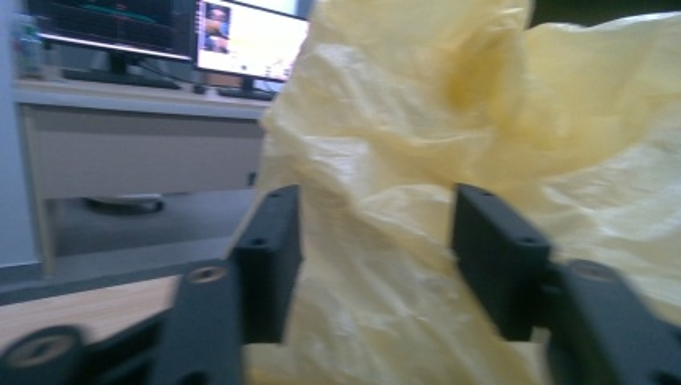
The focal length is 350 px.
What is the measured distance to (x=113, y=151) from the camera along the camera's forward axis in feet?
4.358

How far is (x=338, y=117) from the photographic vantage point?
16.8 cm

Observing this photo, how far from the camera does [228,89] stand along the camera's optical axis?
71.56 inches

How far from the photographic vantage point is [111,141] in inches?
51.68

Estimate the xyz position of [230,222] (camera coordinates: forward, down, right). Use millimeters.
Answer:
(2020, 171, -644)

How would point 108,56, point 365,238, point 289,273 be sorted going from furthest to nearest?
point 108,56 → point 365,238 → point 289,273

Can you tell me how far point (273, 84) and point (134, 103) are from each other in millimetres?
842

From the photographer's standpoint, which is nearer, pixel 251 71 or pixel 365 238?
pixel 365 238

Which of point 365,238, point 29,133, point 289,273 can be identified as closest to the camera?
point 289,273

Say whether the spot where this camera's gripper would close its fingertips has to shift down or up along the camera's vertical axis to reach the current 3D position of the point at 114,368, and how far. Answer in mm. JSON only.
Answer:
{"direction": "down", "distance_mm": 22}

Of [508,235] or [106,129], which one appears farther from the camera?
[106,129]

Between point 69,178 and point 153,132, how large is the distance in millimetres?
338

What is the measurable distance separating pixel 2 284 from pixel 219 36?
1.352 meters

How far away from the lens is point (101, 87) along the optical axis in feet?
4.354

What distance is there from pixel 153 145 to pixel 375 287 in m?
1.497

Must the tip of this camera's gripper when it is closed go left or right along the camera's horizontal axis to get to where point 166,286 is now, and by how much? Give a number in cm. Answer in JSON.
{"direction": "left", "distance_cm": 27.5}

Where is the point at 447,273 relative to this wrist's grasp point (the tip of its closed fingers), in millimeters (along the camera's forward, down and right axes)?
(7, 21, 27)

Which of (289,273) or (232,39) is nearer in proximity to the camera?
(289,273)

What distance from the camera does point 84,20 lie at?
1440 mm

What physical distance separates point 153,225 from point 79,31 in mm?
941

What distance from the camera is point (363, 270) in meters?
0.134

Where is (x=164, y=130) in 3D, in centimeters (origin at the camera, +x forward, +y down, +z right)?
(139.5, -24.9, -71.1)

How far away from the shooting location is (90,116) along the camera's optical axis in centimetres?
124.3

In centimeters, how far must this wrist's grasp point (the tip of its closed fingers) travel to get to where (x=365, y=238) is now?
2.7

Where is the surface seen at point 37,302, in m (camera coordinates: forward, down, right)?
(0.451, 0.143, -0.396)

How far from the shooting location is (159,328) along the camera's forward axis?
6.1 cm

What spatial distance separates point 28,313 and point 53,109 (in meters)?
1.050
